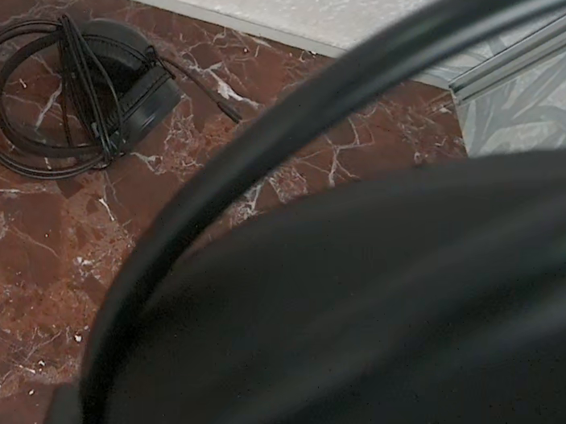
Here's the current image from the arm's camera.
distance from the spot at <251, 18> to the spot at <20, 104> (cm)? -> 39.7 cm
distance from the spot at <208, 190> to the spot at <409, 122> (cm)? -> 90.3 cm
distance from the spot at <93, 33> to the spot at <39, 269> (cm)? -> 24.3 cm
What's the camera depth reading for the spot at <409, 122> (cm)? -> 94.1 cm
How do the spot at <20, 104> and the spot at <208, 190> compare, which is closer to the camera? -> The spot at <208, 190>
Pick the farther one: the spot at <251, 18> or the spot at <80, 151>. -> The spot at <251, 18>
